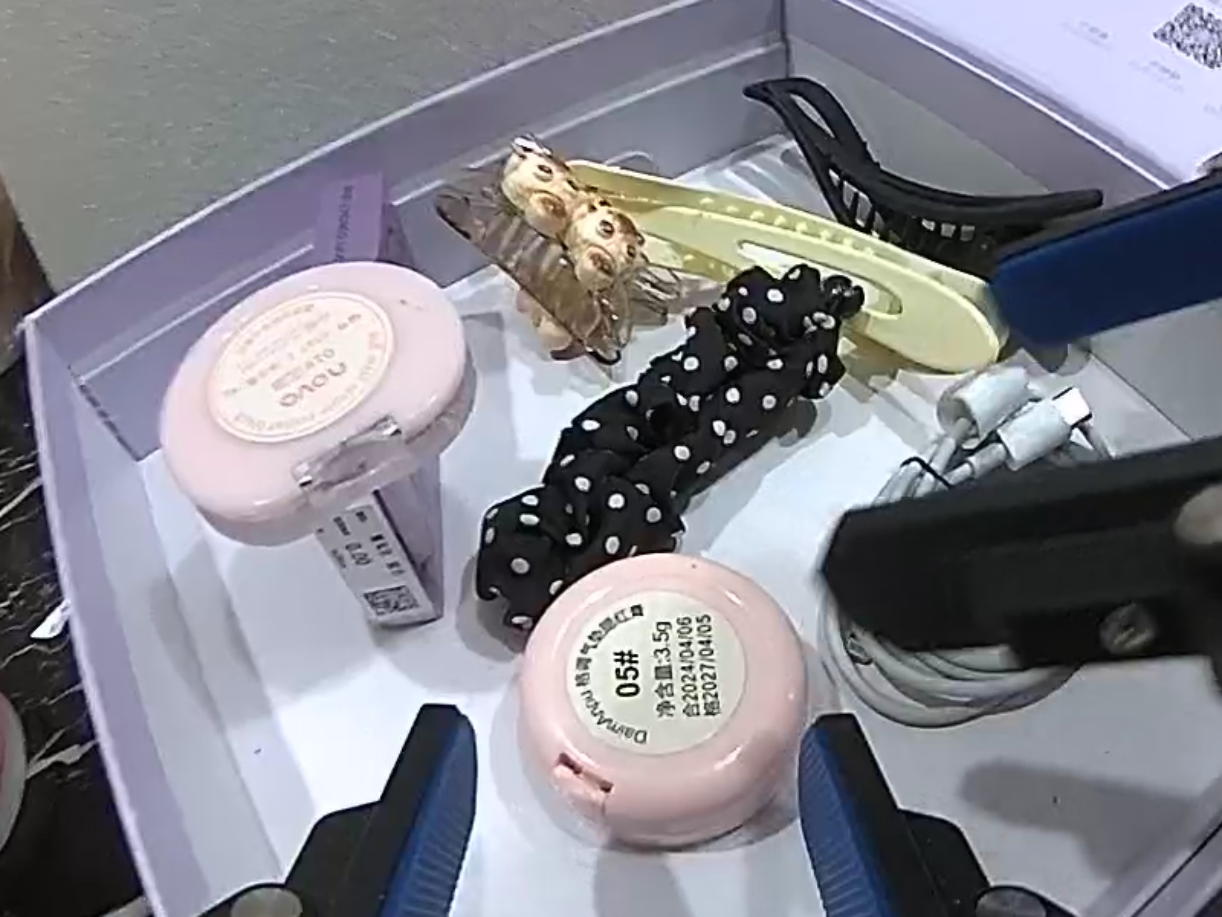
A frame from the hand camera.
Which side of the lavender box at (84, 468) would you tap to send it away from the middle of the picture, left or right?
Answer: Right
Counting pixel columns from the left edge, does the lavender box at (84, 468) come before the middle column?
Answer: Yes
